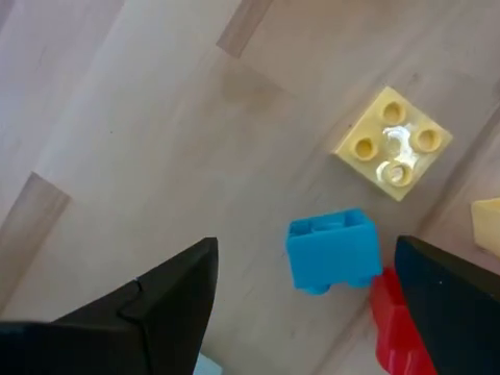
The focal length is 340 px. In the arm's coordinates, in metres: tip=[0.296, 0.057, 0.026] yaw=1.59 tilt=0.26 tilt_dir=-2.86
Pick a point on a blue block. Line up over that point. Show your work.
Blue block: at (332, 250)
Spot straight below the gripper: (308, 241)
Error right in the picture ≈ 0.009 m
Error up in the picture ≈ -0.003 m
Picture right, in the arm's axes = (cos(yaw), sin(yaw)) = (cos(1.59), sin(1.59)) = (-0.019, 1.000)
Picture up, in the arm's axes = (-sin(yaw), cos(yaw)) = (-1.000, -0.019)
Move = error right · picture right + error up · picture up = 0.009 · (-0.019, 1.000) + (-0.003) · (-1.000, -0.019) = (0.003, 0.009) m
Target = tip + move = (0.296, 0.057) + (0.003, 0.009) = (0.299, 0.066) m
Length of the move = √(0.003² + 0.009²) = 0.009 m
Lined up to begin with (within 0.02 m)? 0.009 < 0.02, so yes
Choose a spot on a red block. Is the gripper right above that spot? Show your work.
Red block: at (391, 311)
Spot straight below the gripper: (308, 241)
Error right in the picture ≈ 0.030 m
Error up in the picture ≈ -0.027 m
Picture right, in the arm's axes = (cos(yaw), sin(yaw)) = (cos(1.59), sin(1.59)) = (-0.019, 1.000)
Picture up, in the arm's axes = (-sin(yaw), cos(yaw)) = (-1.000, -0.019)
Move = error right · picture right + error up · picture up = 0.030 · (-0.019, 1.000) + (-0.027) · (-1.000, -0.019) = (0.026, 0.031) m
Target = tip + move = (0.296, 0.057) + (0.026, 0.031) = (0.322, 0.088) m
Length of the move = √(0.026² + 0.031²) = 0.040 m
Lined up (within 0.02 m)? 0.040 ≥ 0.02, so no
